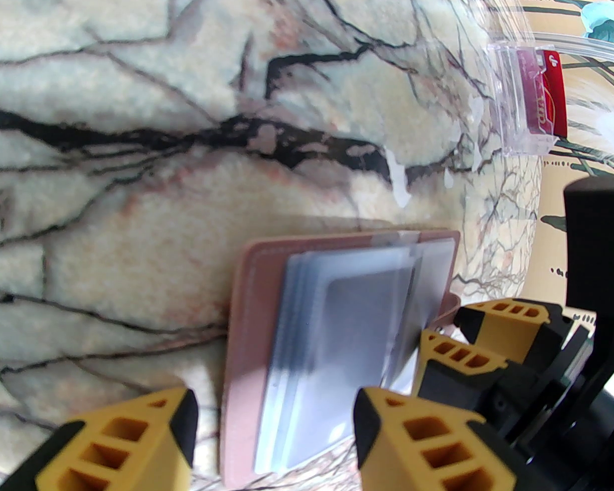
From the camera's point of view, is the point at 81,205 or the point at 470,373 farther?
the point at 470,373

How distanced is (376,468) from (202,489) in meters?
0.08

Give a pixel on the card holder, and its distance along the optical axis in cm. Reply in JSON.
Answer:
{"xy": [245, 303], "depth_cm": 8.8}

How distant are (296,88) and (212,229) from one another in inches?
1.92

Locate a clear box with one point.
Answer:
[505, 107]

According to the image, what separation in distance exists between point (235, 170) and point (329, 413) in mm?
107

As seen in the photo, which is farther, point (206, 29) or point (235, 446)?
point (235, 446)

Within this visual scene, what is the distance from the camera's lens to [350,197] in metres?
0.12

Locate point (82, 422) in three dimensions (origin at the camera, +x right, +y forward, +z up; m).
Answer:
(-0.052, 0.056, -0.043)

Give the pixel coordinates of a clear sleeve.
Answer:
[434, 262]

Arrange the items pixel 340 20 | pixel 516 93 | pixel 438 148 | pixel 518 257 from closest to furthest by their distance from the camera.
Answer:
pixel 340 20 → pixel 438 148 → pixel 516 93 → pixel 518 257

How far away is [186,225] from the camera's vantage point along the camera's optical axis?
7.9cm

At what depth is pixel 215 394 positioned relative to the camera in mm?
97

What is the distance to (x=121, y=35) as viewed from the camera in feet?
0.18

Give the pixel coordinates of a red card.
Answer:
(549, 93)

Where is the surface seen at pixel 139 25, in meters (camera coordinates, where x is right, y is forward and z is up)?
(-0.037, 0.056, 0.051)

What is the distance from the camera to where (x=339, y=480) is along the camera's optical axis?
0.616ft

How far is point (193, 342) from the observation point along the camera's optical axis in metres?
0.09

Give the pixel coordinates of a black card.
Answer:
(356, 321)

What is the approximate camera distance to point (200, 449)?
0.320 ft

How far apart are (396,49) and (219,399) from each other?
154 millimetres

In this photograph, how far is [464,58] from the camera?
0.573 ft
